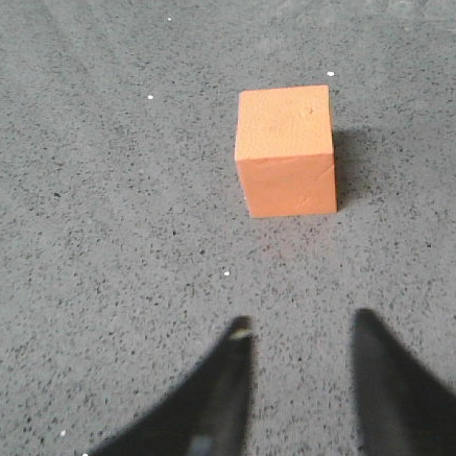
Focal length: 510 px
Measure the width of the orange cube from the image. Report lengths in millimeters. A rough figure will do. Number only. 59
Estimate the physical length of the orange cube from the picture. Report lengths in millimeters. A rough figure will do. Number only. 85
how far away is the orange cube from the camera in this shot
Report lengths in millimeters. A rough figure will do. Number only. 306
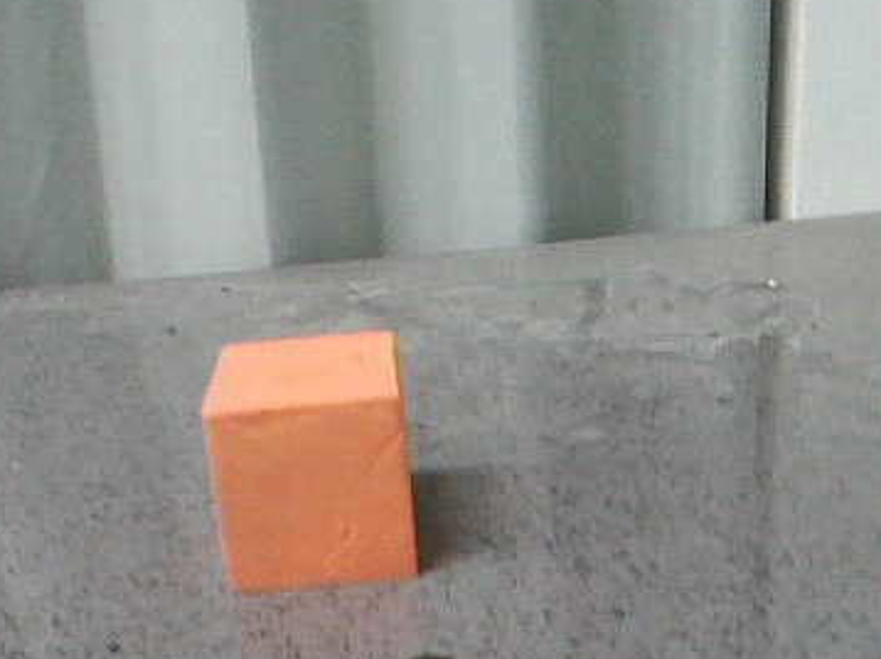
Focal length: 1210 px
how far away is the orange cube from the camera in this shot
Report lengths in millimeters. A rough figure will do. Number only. 360
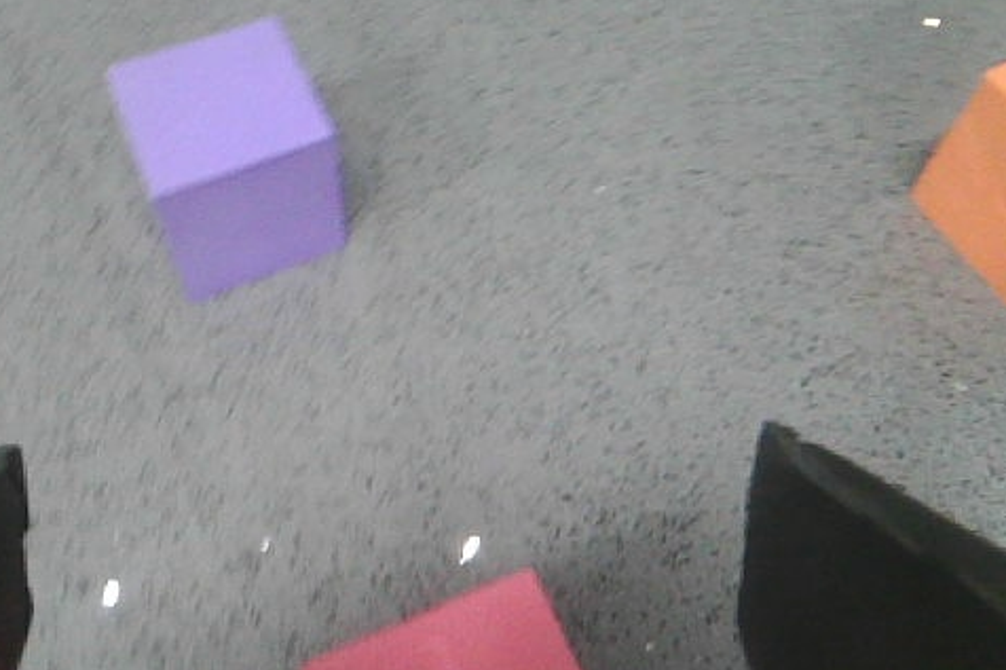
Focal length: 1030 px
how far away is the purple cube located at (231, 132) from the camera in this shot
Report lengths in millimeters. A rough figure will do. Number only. 332
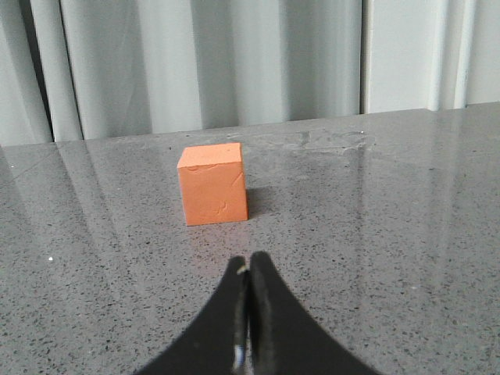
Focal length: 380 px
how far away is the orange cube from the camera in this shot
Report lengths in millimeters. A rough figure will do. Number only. 353
